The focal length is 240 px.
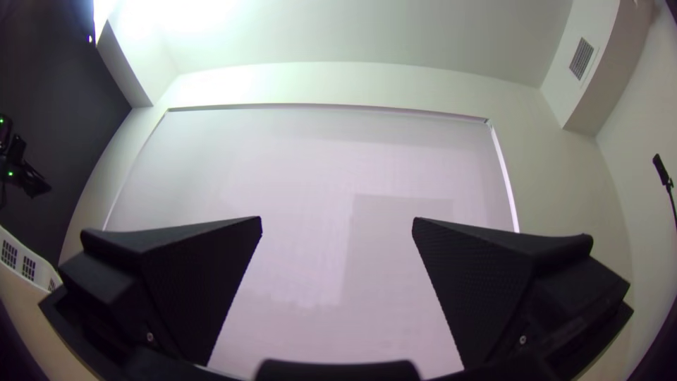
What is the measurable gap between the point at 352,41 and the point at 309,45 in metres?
0.25

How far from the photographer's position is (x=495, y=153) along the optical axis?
0.92 meters

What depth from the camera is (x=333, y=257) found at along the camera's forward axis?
72.7 centimetres

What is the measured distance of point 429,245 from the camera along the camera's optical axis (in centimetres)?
9.0

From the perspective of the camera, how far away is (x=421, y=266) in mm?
685

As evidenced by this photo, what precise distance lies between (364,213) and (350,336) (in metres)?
0.42

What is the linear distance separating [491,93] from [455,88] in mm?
233

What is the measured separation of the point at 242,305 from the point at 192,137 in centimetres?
87.7

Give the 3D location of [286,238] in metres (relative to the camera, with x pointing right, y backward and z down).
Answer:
(-0.176, -0.774, 0.256)

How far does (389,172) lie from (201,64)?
1.50m

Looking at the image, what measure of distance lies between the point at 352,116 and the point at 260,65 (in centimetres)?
77.8

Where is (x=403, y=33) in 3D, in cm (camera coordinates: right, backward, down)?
(34.8, -114.7, -69.4)

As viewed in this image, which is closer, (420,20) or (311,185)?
(311,185)

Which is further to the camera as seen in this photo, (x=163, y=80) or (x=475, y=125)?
(x=163, y=80)

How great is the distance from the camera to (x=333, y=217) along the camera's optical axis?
0.81m

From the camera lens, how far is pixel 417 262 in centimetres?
69.3

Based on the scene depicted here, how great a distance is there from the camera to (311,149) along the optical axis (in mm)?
994

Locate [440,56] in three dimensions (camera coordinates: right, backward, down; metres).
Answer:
(0.585, -1.221, -0.608)

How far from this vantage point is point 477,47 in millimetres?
1111

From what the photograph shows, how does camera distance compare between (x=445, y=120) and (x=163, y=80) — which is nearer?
(x=445, y=120)

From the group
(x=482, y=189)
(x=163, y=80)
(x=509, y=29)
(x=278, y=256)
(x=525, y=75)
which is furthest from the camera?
(x=163, y=80)

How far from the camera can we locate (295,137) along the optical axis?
1045 mm

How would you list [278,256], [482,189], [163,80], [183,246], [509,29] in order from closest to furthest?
1. [183,246]
2. [278,256]
3. [482,189]
4. [509,29]
5. [163,80]
